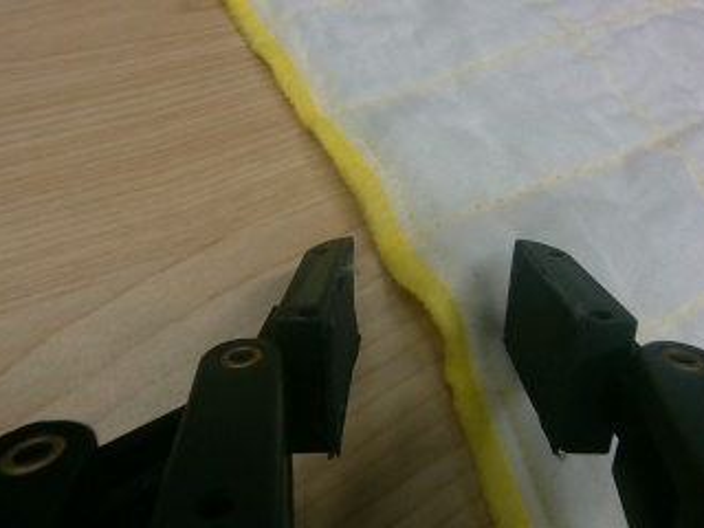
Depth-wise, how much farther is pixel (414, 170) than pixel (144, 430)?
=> 2.6 in.
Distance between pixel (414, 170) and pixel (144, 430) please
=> 3.7 in.
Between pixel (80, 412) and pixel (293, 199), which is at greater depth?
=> Pixel (293, 199).
